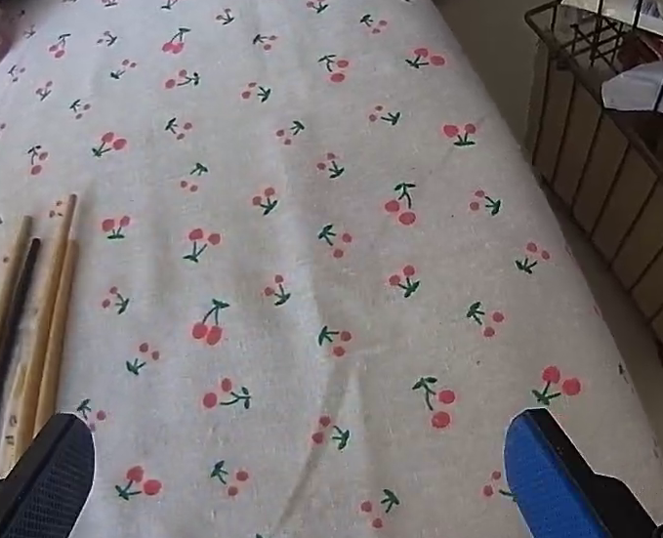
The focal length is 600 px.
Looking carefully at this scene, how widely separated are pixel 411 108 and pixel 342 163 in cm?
3.9

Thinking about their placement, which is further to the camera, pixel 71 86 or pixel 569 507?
pixel 71 86

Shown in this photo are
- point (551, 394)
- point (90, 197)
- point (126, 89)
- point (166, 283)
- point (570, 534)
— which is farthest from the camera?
point (126, 89)

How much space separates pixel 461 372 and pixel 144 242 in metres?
0.135

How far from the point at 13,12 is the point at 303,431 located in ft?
1.018

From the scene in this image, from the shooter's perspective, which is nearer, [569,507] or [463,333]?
[569,507]

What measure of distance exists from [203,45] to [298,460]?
0.200 m

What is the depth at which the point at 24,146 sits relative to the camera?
26.8 centimetres

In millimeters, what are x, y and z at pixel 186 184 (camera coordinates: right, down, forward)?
(-61, -36, 247)

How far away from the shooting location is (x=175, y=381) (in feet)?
0.697

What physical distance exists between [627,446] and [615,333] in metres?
0.345

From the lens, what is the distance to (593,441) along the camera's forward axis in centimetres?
17.9

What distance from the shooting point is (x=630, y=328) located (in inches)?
19.17

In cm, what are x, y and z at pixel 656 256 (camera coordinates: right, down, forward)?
(22.9, -0.8, 38.0)

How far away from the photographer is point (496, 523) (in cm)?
17.4

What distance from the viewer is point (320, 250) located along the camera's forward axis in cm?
22.5

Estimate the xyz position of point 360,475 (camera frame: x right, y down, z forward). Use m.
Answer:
(0.010, 0.068, 0.189)

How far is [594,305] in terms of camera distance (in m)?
0.206

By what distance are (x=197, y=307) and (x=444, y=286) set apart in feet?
0.301

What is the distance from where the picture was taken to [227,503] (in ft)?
0.629

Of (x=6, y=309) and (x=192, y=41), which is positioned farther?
(x=192, y=41)

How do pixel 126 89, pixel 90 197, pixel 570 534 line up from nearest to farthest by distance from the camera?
pixel 570 534 → pixel 90 197 → pixel 126 89

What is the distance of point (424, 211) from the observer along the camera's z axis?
0.225m
